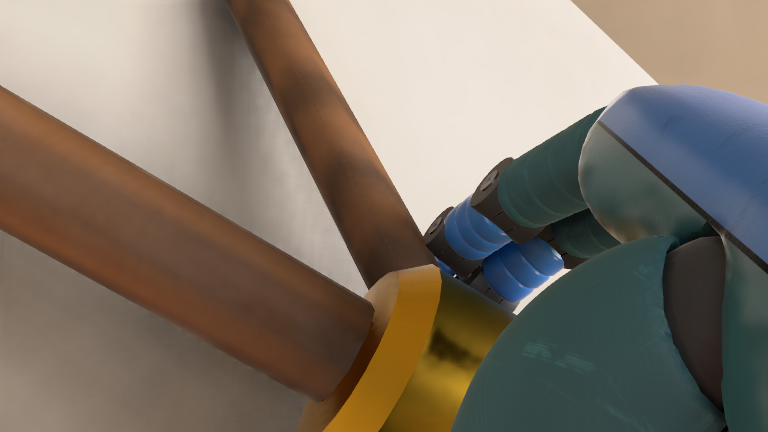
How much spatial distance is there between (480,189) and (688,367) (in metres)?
0.10

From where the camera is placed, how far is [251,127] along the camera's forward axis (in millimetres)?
236

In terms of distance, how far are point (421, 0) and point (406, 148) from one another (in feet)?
0.31

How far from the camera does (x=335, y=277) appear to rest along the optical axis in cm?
22.8

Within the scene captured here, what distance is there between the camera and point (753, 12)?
1.73 metres

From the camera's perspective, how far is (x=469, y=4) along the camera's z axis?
362 mm

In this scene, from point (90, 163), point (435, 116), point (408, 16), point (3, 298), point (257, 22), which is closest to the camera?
point (90, 163)

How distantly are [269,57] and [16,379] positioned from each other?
11.7 centimetres

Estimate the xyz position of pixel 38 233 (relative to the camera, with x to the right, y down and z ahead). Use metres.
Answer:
(-0.069, 0.004, 0.141)

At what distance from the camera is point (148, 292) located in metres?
0.14

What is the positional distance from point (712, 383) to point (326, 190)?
5.35 inches

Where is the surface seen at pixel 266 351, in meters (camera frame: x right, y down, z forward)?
(-0.025, 0.029, 0.149)

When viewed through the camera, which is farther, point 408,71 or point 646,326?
point 408,71

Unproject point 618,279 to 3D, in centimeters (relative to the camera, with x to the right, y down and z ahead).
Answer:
(2.8, 0.8, 8.4)

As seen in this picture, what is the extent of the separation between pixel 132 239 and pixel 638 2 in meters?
1.87

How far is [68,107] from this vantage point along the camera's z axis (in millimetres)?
199

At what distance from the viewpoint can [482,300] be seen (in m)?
0.16

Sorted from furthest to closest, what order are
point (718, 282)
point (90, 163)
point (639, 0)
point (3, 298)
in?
point (639, 0) → point (3, 298) → point (90, 163) → point (718, 282)

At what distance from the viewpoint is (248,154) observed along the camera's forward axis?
0.23 metres

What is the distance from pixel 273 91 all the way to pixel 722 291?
0.17 m

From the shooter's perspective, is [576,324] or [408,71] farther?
[408,71]

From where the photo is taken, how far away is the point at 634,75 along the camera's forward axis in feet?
1.47

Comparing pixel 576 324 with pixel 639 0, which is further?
pixel 639 0
